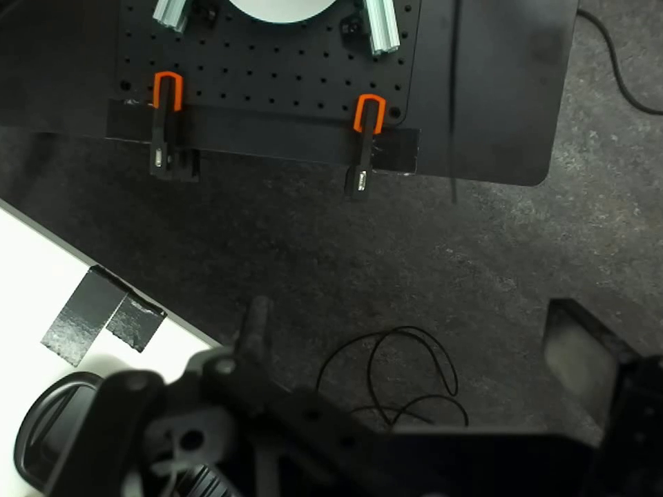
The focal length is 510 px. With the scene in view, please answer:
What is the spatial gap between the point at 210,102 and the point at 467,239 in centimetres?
95.1

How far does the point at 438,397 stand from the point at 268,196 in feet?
2.330

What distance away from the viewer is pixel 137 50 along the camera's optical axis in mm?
515

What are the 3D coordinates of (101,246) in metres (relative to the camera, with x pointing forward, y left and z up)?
(1.348, 0.624, 0.006)

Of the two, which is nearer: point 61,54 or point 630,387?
point 630,387

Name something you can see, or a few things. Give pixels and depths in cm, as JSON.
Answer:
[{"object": "perforated plate", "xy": [259, 63], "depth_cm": 51.7}]

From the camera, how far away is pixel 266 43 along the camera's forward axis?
20.23 inches

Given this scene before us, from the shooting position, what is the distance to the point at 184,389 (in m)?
0.113

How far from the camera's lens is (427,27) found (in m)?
0.518

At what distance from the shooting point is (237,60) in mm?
517

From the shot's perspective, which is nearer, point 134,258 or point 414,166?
point 414,166

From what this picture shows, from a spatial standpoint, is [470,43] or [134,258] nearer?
[470,43]

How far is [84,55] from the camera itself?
519mm

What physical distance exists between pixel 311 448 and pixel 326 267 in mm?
1261

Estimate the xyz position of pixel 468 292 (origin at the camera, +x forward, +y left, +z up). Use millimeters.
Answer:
(1352, -360, -116)

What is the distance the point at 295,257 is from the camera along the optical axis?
134.0cm

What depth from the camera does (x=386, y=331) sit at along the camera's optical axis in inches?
53.72

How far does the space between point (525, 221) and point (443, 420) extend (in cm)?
57.6
